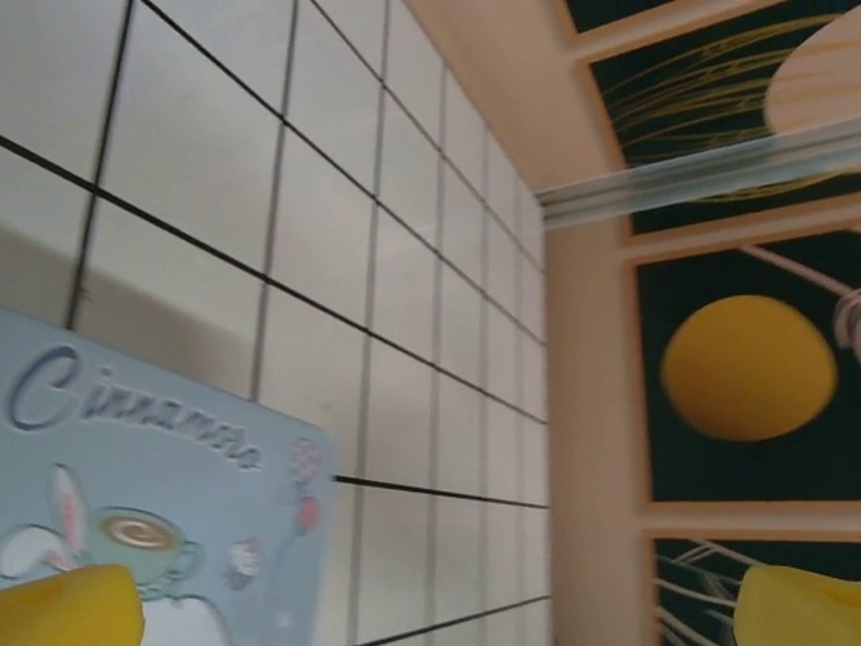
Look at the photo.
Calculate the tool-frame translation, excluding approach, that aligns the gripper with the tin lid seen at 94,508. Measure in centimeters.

Go 8.6 cm left and 2.6 cm down.

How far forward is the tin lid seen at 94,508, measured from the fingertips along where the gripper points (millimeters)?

Estimated 52 mm.

